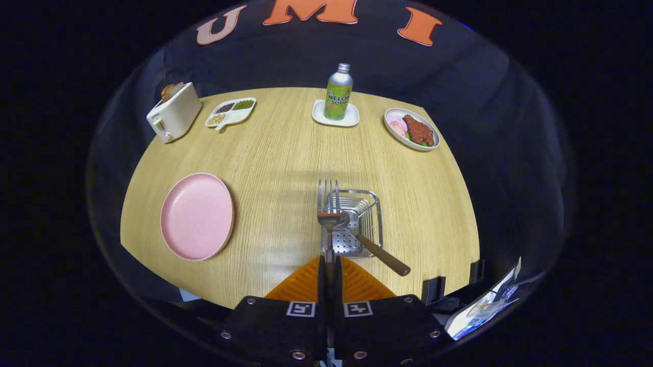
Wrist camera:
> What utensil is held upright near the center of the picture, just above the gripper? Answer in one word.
Fork
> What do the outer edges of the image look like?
Black, with a rounded fisheye border
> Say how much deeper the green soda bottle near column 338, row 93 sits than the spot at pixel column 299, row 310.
272 millimeters.
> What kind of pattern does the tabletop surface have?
Light wood grain
